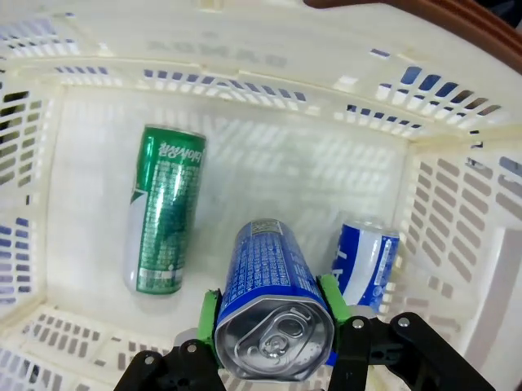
Input: A puck slides from the green can at (164, 199) horizontally toward the right border of the image. Will it go over the image's central vertical line?
A. no B. yes
Output: B
Input: With only the camera's flash as light, would the green can at (164, 199) receive less flash light than the blue drink can at (274, 327)?
A. yes B. no
Output: A
Input: A box must be placed so both the green can at (164, 199) and the blue drink can at (274, 327) are to its right in the image. Which one should it sit just beside, the green can at (164, 199) or the blue drink can at (274, 327)?
A. the blue drink can B. the green can
Output: B
Input: In standard image coordinates, is the x value of the basket at (361, 109) greater than half the image width?
A. yes B. no
Output: A
Input: When a scanner sweeps this picture from top to bottom, does it reach the blue drink can at (274, 327) later than the green can at (164, 199)?
A. yes B. no
Output: A
